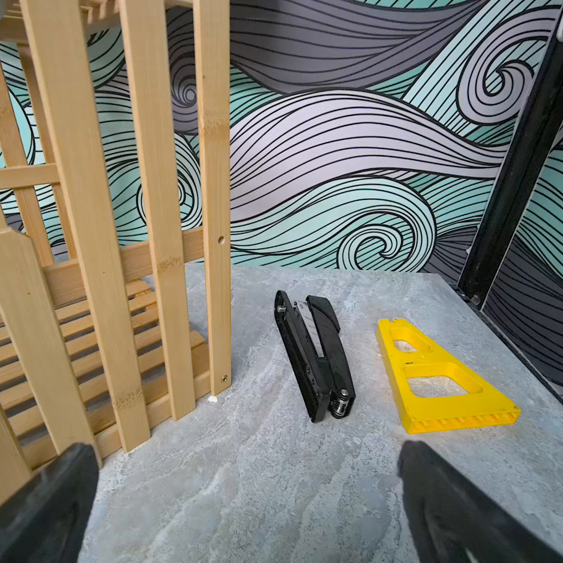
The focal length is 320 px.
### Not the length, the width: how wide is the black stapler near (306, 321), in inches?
2.0in

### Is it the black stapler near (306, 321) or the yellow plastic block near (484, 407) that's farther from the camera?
The black stapler

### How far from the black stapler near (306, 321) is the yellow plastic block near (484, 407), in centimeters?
16.1cm

